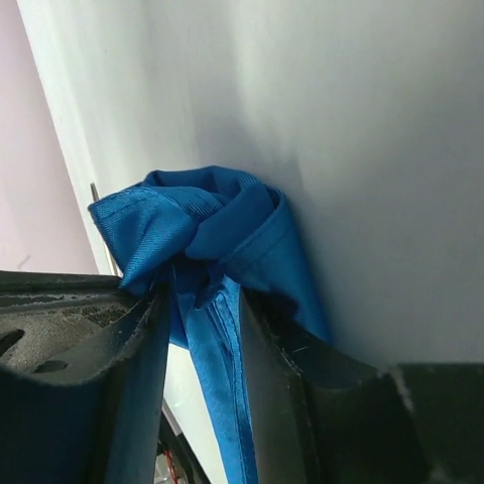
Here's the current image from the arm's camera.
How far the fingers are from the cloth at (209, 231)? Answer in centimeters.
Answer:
4.4cm.
